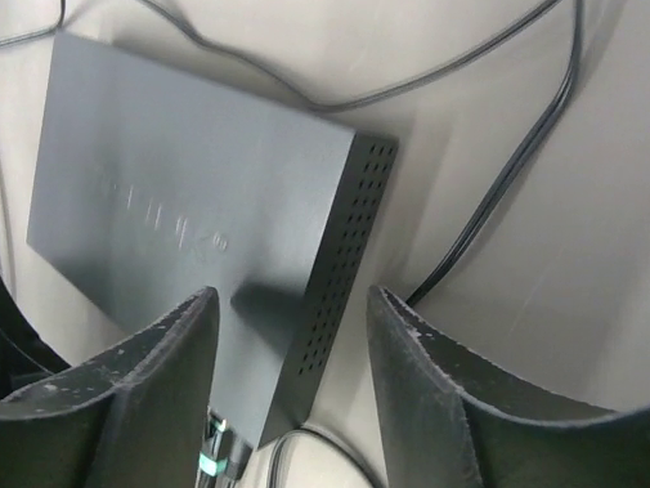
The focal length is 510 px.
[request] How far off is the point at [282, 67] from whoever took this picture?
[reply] about 6.6 inches
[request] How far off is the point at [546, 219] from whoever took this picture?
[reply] about 4.9 inches
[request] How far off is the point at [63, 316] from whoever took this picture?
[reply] about 10.4 inches
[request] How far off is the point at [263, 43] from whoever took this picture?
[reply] about 6.8 inches
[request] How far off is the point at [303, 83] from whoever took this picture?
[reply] about 6.4 inches
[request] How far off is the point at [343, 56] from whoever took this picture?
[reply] about 6.0 inches
